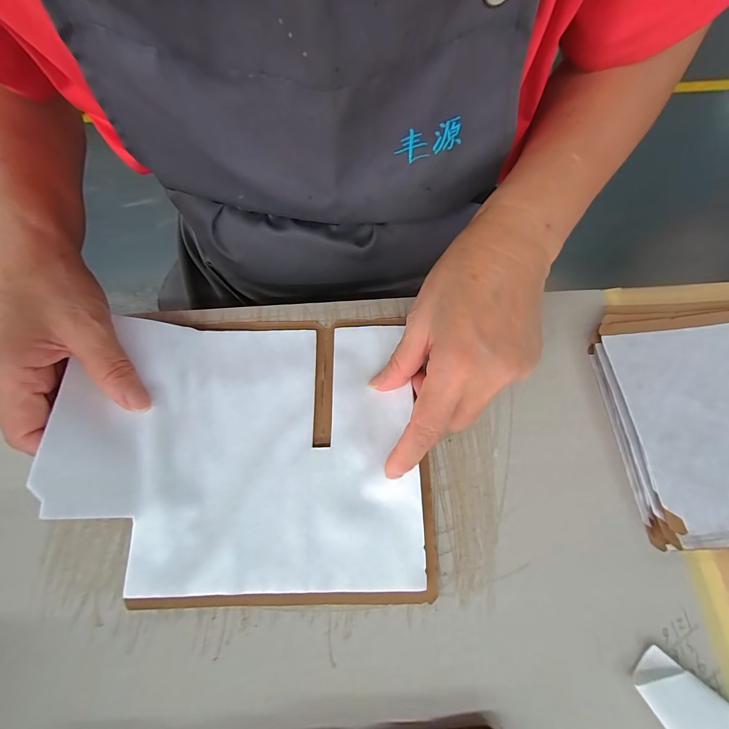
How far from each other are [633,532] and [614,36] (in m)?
0.286

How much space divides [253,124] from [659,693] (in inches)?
14.55

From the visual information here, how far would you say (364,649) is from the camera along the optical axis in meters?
0.203

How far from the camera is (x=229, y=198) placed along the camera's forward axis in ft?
0.807

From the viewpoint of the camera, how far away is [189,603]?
0.693 ft

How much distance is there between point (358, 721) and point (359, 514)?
0.106 m

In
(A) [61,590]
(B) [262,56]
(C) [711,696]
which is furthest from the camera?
(A) [61,590]

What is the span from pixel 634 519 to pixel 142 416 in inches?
13.14

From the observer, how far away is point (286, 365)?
262mm

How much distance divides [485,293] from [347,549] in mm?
176

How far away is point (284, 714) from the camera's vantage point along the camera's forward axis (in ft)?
0.634

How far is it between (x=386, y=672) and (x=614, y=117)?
14.11 inches

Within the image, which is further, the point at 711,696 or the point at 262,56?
the point at 711,696

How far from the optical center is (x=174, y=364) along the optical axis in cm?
25.3

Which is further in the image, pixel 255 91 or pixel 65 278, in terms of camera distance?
pixel 65 278

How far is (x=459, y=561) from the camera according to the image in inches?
8.56

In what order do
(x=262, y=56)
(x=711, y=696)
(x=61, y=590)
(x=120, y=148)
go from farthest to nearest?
(x=120, y=148)
(x=61, y=590)
(x=711, y=696)
(x=262, y=56)

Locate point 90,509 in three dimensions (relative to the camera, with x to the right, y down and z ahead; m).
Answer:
(-0.162, 0.086, 0.203)

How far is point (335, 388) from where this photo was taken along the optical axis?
0.841 feet

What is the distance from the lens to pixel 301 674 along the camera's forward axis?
199 millimetres

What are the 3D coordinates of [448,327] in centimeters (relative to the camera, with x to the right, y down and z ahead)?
(4.5, -2.0, 18.5)

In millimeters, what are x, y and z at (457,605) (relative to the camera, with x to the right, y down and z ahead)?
(57, 147, 209)

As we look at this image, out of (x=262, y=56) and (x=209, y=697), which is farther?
(x=209, y=697)
